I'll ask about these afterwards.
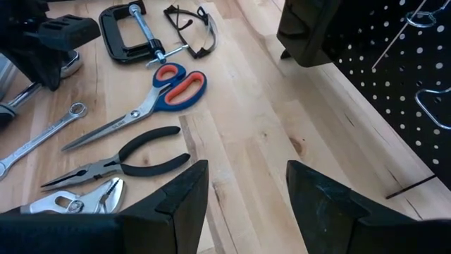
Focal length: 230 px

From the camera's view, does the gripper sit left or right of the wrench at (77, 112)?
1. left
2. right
2.
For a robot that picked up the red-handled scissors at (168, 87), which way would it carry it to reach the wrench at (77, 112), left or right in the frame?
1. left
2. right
1.
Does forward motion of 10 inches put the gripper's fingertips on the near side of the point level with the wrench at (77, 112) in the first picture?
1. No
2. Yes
1.
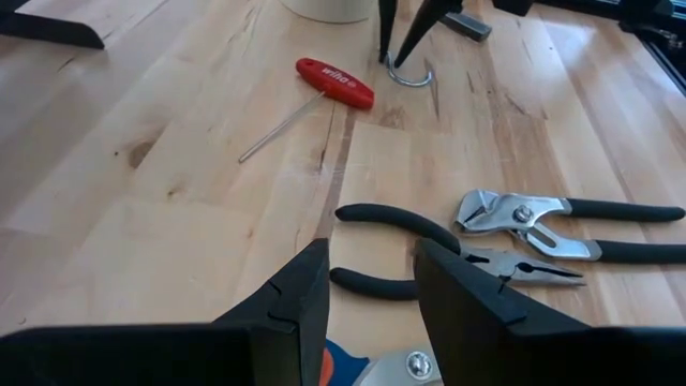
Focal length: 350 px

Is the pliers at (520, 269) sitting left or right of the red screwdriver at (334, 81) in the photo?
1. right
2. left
1.
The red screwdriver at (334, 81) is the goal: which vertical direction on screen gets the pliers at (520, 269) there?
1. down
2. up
2.
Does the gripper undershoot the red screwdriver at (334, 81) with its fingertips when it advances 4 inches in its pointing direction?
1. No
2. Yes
2.
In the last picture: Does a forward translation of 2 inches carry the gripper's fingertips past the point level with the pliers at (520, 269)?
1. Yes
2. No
2.
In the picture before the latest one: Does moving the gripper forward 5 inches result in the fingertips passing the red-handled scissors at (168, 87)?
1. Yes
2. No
2.
